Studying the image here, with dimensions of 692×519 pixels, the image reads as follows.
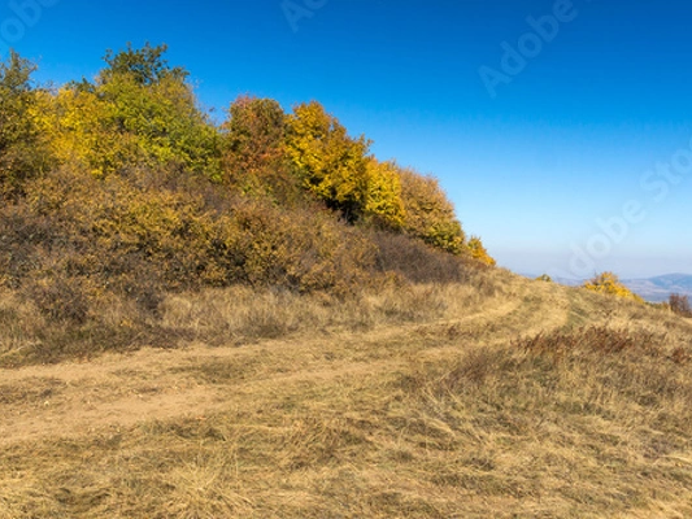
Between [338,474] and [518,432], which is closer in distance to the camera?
[338,474]

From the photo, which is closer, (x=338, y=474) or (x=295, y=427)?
(x=338, y=474)

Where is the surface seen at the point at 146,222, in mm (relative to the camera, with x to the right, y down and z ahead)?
(-5550, -1029, 11711)

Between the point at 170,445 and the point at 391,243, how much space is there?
16706 mm

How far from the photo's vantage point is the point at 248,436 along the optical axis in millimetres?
5055

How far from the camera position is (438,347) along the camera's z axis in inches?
396

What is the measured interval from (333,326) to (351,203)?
18.5m

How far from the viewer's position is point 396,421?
5696mm

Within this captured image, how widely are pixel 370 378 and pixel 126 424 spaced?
12.7ft

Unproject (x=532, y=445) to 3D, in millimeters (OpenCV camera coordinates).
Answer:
(2276, 2269, 5224)

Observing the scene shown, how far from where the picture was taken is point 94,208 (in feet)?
37.7

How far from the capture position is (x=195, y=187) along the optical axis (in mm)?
16371

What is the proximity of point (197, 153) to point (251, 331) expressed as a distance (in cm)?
1520

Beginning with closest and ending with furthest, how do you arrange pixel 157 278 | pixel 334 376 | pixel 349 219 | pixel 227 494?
pixel 227 494 → pixel 334 376 → pixel 157 278 → pixel 349 219

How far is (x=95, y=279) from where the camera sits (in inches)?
389

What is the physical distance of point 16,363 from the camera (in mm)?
6855

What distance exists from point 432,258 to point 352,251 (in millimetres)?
7050

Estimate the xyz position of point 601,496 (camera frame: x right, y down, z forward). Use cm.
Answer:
(257, 238, 432)

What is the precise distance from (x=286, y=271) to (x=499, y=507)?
981 centimetres

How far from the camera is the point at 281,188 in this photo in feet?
73.1

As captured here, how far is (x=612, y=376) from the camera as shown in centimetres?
805

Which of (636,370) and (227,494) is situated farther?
(636,370)

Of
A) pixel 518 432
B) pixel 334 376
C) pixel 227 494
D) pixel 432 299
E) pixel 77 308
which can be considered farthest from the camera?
pixel 432 299
